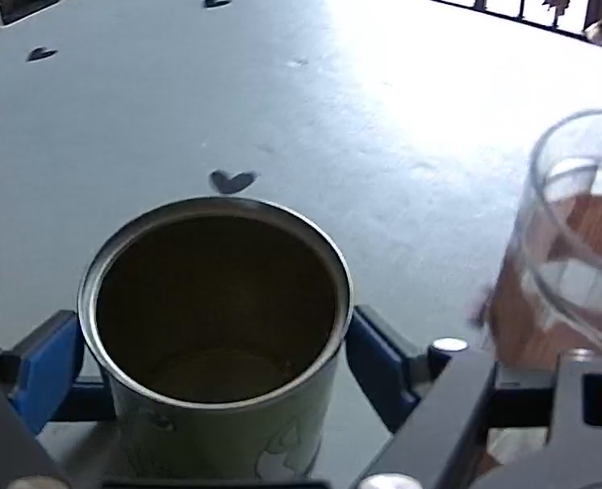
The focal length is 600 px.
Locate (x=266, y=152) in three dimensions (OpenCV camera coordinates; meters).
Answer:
(-0.020, -0.053, 0.344)

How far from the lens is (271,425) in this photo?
122 millimetres

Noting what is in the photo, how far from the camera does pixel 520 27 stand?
486 mm

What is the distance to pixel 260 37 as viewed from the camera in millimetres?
461

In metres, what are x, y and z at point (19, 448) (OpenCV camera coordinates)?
(-0.032, 0.025, 0.063)

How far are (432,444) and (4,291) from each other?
0.244 metres

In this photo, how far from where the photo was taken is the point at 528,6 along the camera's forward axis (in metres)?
1.758

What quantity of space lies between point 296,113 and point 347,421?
0.218 m

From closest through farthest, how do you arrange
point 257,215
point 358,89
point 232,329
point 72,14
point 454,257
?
point 257,215 < point 232,329 < point 454,257 < point 358,89 < point 72,14

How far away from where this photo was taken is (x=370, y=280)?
27.3cm

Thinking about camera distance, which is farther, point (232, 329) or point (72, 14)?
point (72, 14)

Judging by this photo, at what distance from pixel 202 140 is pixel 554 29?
5.885 ft

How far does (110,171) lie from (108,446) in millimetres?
177

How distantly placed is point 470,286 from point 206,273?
150mm

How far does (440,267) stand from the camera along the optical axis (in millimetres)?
278

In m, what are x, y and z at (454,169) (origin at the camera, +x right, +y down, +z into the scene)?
(0.089, -0.041, 0.335)

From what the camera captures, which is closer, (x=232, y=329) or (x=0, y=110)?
(x=232, y=329)

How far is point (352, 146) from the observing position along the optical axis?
0.350 meters

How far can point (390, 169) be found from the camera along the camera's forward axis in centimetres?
33.2

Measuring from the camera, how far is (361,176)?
32.9 centimetres

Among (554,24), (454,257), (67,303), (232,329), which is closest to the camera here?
(232,329)

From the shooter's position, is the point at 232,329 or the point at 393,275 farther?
the point at 393,275

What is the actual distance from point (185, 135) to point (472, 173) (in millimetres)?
173
